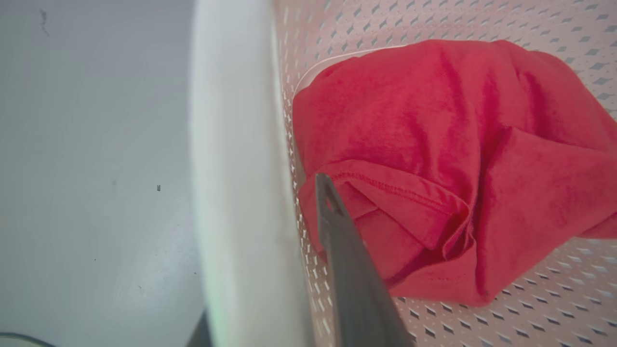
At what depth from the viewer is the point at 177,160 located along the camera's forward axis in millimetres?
352

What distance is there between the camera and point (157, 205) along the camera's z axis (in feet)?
1.131

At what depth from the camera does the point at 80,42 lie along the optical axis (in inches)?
15.09

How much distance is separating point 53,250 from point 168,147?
23.5 cm

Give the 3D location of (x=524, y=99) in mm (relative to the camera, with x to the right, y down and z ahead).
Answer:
(191, -58, 200)

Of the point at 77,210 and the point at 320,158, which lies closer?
the point at 320,158

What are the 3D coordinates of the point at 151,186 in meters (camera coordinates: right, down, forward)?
(-0.233, 0.032, 0.346)

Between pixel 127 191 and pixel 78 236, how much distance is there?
3.92 inches

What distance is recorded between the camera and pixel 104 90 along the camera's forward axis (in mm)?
375

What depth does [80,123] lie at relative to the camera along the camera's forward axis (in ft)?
1.176

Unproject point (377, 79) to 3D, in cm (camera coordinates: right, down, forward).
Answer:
(6.1, -7.6, 20.6)

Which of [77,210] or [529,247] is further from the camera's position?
[77,210]

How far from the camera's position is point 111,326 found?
333 mm

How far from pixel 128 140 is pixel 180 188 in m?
0.111

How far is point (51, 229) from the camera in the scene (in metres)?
0.336

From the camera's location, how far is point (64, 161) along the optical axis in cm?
34.6

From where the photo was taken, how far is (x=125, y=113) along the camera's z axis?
365 millimetres

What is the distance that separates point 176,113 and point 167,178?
4.00 inches

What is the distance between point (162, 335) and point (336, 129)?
396 millimetres

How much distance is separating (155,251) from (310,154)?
0.293 meters

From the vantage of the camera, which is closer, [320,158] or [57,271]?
[320,158]
